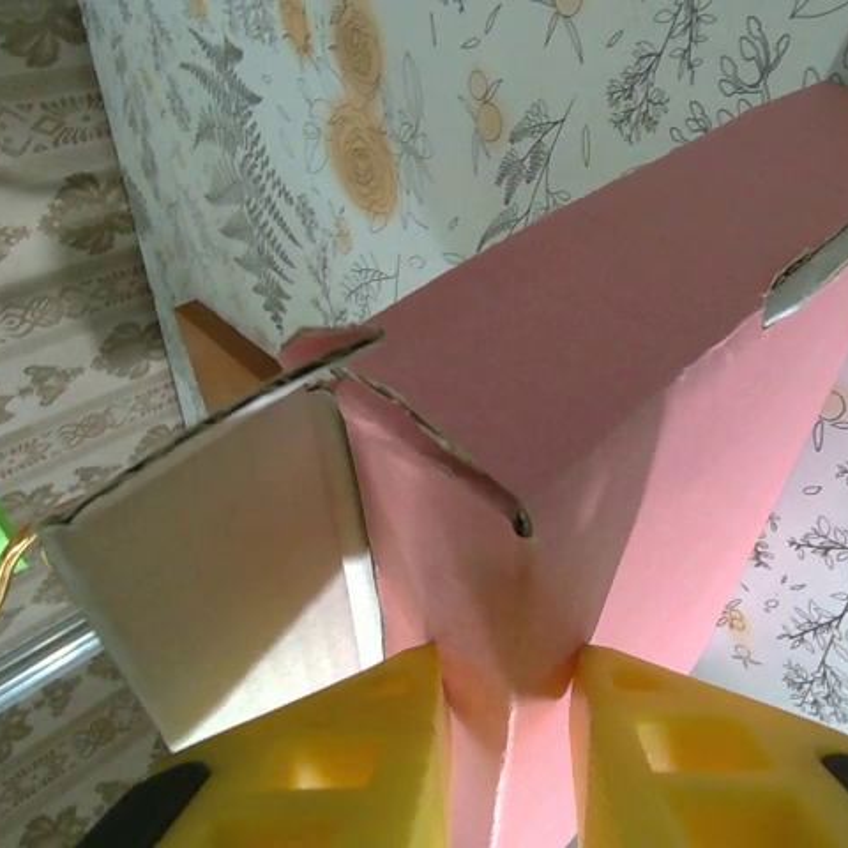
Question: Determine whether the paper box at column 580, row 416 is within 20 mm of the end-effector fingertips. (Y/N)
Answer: N

